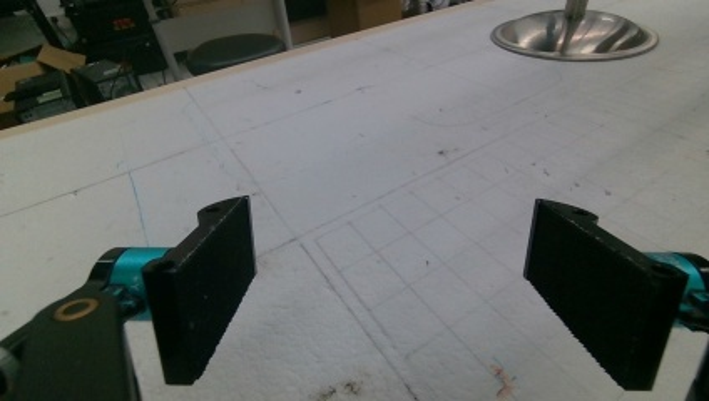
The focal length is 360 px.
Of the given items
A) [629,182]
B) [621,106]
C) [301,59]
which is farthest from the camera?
[301,59]

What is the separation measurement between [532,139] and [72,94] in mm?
1492

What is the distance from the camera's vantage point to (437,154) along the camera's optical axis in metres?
0.23

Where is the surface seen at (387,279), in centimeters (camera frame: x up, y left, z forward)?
(-3.4, -1.4, 15.7)

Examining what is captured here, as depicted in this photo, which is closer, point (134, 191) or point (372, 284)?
point (372, 284)

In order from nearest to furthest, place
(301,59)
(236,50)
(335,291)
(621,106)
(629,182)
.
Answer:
(335,291)
(629,182)
(621,106)
(301,59)
(236,50)

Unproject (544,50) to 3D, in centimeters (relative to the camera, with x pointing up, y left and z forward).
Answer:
(14.1, -17.7, 33.8)

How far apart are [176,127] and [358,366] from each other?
24.6 centimetres

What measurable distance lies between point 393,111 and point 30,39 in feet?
8.99

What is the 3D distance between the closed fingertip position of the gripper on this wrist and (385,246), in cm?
6.1

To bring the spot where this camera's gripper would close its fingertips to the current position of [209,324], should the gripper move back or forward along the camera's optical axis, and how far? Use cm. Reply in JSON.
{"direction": "back", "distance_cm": 3.4}

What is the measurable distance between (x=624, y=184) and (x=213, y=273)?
0.21m

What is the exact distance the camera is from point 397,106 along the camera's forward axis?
0.29 metres

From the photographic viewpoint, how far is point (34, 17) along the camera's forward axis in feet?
6.57

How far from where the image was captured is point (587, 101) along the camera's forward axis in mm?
267

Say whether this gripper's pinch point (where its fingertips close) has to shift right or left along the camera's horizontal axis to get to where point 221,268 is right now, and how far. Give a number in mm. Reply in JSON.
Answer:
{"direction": "left", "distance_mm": 41}

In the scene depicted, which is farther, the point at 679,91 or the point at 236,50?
the point at 236,50

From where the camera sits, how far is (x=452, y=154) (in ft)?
0.74

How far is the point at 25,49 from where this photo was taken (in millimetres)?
2070

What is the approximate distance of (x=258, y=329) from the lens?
143 mm

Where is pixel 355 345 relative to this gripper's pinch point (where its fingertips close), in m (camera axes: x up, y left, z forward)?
(-0.046, 0.009, 0.022)

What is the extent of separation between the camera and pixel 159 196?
0.22 metres

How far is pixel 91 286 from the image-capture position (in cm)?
7.0

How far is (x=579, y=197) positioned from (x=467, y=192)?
0.184ft

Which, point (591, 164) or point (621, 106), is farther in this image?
point (621, 106)

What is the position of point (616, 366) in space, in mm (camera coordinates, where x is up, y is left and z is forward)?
(-31, -49, 67)
